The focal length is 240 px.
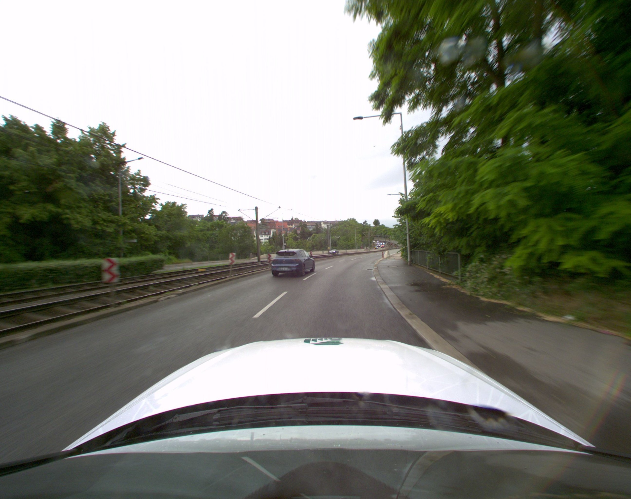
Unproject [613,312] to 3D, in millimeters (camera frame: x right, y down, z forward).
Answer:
(4587, 986, 3685)

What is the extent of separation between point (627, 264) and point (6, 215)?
108ft

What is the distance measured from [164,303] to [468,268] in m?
8.71

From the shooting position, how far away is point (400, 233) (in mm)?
17030

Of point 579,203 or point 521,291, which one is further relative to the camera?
point 521,291

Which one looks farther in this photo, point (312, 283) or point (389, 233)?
point (389, 233)

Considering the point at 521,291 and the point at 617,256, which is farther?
the point at 521,291

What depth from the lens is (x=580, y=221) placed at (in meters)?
3.81

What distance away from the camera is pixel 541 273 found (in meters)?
5.18

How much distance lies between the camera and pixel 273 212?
74.9ft

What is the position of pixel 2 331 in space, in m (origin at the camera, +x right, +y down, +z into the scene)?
(-6.62, 1.72, 4.92)

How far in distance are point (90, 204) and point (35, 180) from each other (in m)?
3.78

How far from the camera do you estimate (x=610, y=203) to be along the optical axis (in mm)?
3709

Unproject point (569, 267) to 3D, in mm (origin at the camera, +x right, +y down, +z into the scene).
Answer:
(4483, 348, 4249)

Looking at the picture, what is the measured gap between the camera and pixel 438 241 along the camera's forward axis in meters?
10.3

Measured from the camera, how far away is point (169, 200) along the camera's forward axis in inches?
1521

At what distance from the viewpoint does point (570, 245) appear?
4.19 m

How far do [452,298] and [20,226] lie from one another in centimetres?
3174

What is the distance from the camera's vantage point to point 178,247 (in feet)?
116

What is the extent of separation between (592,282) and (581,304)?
46 centimetres

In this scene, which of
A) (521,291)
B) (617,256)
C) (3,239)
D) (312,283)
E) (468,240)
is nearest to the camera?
(617,256)

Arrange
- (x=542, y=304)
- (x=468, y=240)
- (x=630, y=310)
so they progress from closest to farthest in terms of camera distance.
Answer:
(x=630, y=310)
(x=542, y=304)
(x=468, y=240)

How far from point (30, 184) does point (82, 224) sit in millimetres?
4183
